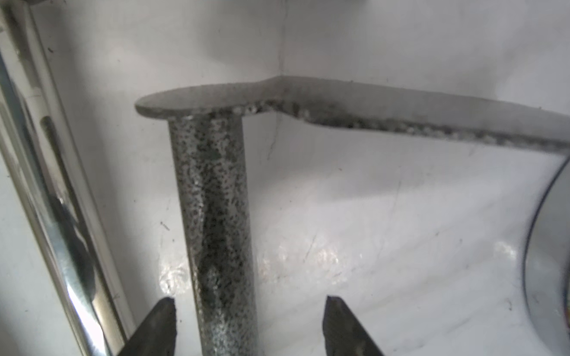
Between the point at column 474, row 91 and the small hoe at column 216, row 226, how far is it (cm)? 11.2 centimetres
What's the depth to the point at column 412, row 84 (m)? The depth is 0.119 metres.
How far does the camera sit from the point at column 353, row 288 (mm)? Depth: 145 millimetres.
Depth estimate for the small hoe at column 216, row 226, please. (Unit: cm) Roughly 8.5 centimetres from the viewpoint.
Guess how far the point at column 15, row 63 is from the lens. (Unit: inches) Depth: 3.1 inches.
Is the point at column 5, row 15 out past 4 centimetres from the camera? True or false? true
